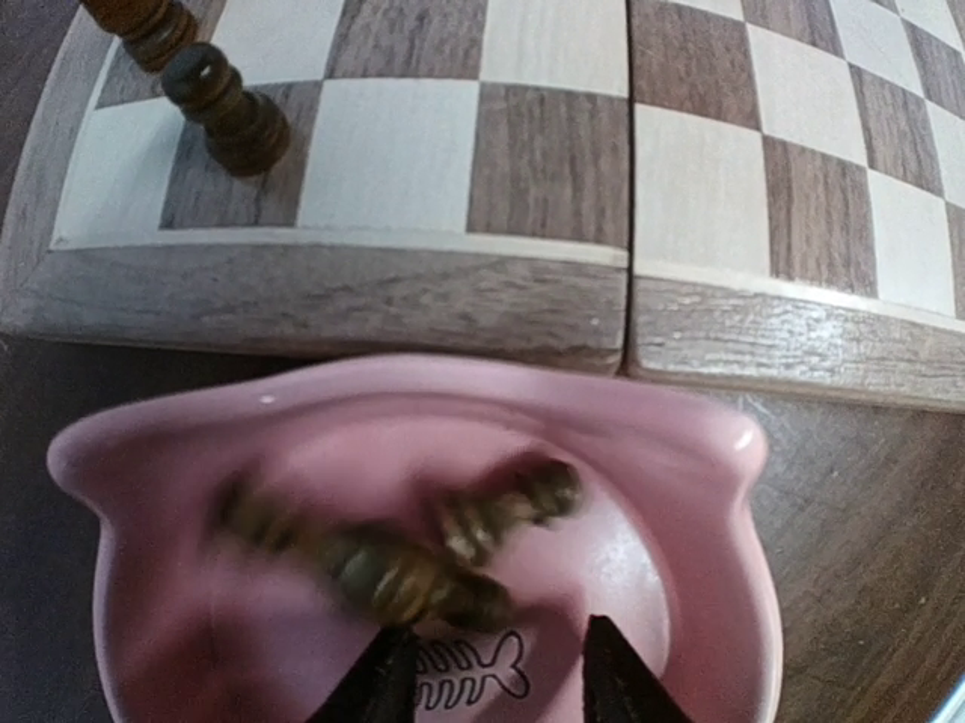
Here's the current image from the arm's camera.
The dark brown pawn at pixel column 156, row 29 sits on which side of the fingers, left or right? Tell me briefly.
My answer: left.

The pink bowl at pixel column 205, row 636 sits on which side of the fingers, left or right? Tell me briefly.
My answer: left.

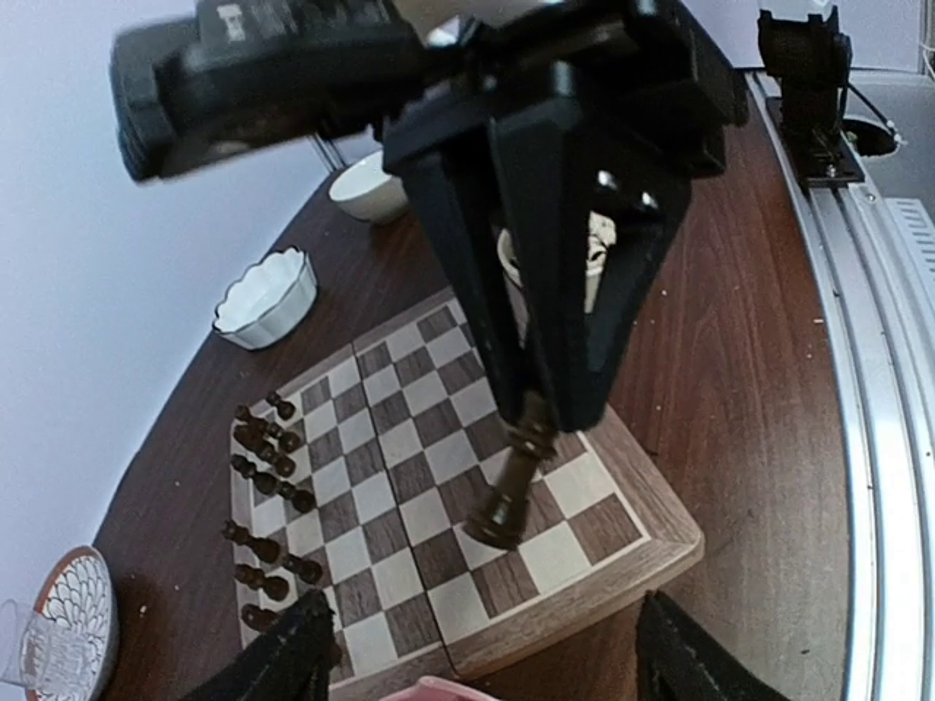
The board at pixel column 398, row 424 sits on which side of the fingers, left or right? Tell me briefly.
My answer: left.

The dark brown pawn at pixel column 249, row 576 sits on which side of the fingers, left or right? Tell me briefly.
My answer: left.

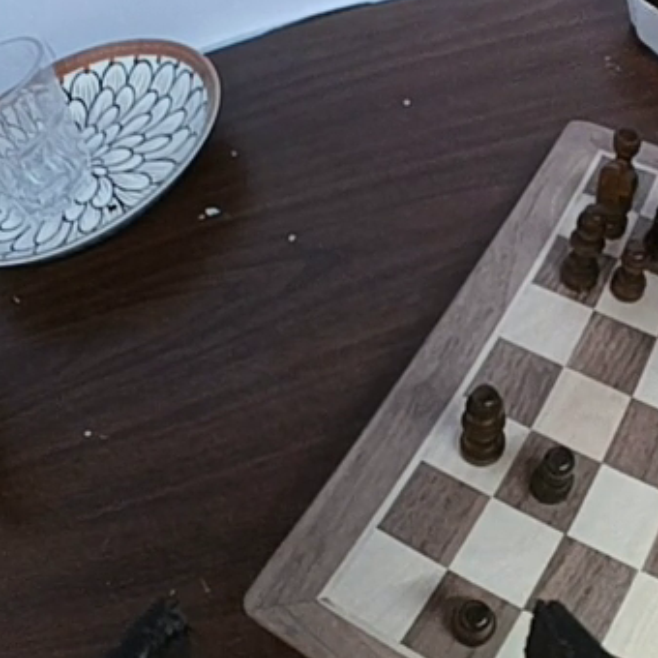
The patterned plate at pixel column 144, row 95 sits on which side of the fingers, left or right? Tell me briefly.
My answer: left.

The dark pawn at pixel column 552, row 480 sits on which side of the fingers, left or right? Tell me briefly.
My answer: right.

